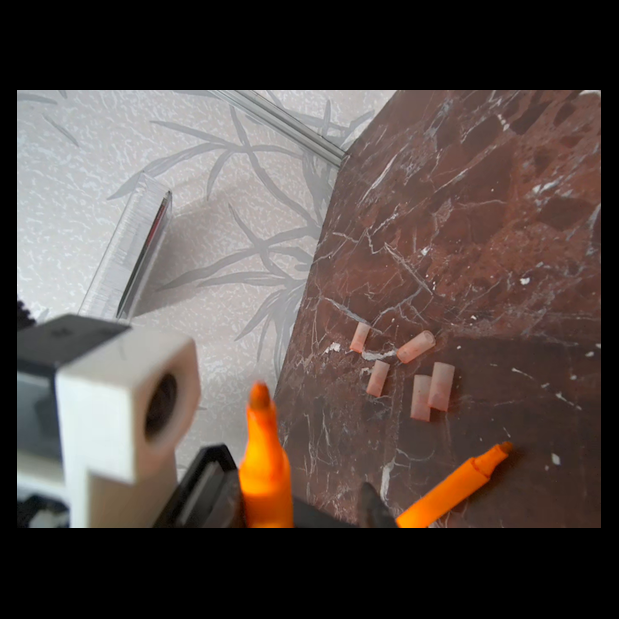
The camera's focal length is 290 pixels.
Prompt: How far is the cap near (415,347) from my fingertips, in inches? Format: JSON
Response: {"result_in": 8.4}

